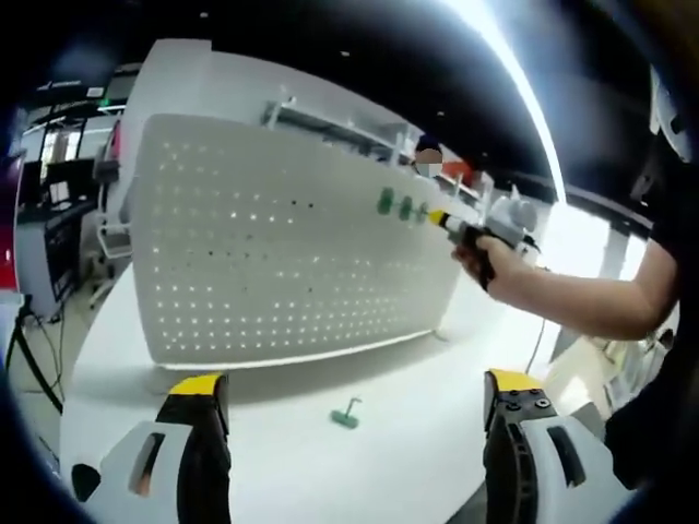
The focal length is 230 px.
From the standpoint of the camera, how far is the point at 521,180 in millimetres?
3887

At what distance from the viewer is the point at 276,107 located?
66.02 inches

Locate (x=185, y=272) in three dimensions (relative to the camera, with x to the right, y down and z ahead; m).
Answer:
(-0.218, 0.007, 0.244)

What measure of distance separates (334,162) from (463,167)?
4759 millimetres

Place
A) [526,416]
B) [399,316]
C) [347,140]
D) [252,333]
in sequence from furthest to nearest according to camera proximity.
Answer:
[347,140] → [399,316] → [252,333] → [526,416]

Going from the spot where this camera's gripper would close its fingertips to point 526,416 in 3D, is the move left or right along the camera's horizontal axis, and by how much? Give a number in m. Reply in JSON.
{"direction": "right", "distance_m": 0.068}

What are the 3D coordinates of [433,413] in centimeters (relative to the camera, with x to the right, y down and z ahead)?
(14.5, 26.5, 34.4)

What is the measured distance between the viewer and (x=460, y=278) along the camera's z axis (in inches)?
56.56

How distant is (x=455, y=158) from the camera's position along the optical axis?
398.2 centimetres

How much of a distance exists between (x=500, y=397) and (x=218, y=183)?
31.4 centimetres

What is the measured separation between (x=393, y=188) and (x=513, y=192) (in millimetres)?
2048

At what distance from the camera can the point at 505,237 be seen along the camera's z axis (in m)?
0.286

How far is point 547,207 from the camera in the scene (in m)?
3.813

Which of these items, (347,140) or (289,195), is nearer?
(289,195)

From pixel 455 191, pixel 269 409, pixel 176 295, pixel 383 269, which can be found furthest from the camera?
pixel 455 191

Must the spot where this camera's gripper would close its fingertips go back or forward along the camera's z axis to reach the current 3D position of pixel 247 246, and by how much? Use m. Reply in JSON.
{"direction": "forward", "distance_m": 0.158}

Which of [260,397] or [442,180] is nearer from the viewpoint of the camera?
[260,397]

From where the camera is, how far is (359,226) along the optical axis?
0.367 m

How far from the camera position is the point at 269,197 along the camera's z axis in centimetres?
27.3

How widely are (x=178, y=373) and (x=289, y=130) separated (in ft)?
8.688

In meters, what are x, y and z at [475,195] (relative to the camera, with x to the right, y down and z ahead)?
(2.396, -1.398, 3.962)

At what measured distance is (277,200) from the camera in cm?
28.1

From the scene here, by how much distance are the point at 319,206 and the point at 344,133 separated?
259.8 centimetres

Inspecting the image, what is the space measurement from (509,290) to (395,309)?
0.272 m

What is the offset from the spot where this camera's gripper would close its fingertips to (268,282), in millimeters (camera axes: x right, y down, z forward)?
(-120, -29, 193)

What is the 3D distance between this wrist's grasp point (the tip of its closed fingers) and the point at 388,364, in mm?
388

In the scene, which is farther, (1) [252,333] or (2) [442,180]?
(2) [442,180]
